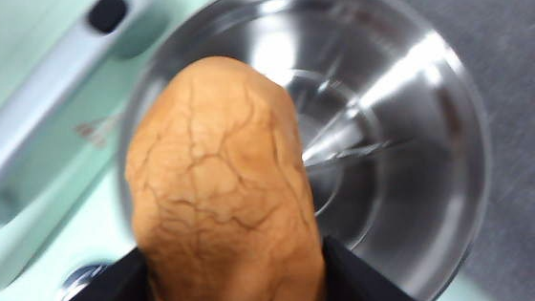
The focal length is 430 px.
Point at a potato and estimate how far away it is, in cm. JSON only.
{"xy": [224, 223], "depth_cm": 10.4}
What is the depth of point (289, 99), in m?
0.123
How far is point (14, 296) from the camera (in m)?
0.254
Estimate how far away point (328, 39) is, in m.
0.203
